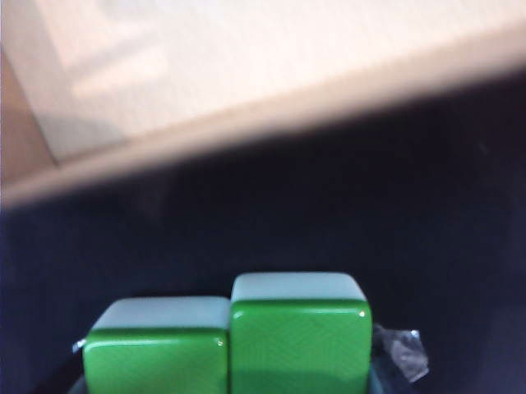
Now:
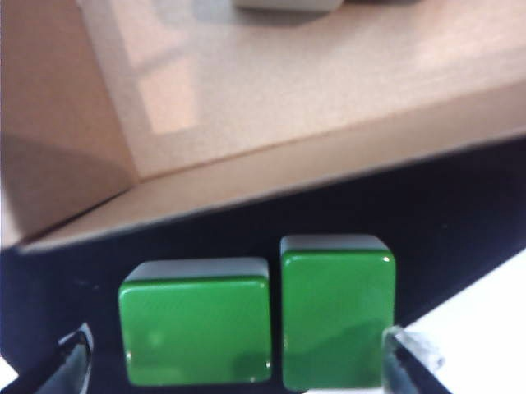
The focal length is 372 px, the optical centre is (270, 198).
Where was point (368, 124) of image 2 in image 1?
hidden
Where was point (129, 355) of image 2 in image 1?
out of view
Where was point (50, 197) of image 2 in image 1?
out of view
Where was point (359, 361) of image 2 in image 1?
out of view
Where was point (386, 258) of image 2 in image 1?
moved
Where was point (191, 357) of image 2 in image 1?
out of view
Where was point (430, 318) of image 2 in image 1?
out of view
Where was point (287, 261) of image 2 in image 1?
moved
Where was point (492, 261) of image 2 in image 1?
out of view
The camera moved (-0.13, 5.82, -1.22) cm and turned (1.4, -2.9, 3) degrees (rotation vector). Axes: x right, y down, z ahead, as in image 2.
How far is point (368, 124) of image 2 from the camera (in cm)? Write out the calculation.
In image 1: hidden, so can't triangulate
Estimated depth ≈ 12.0 cm
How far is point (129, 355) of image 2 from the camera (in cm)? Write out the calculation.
In image 1: out of view, so can't triangulate
Estimated depth ≈ 11.1 cm
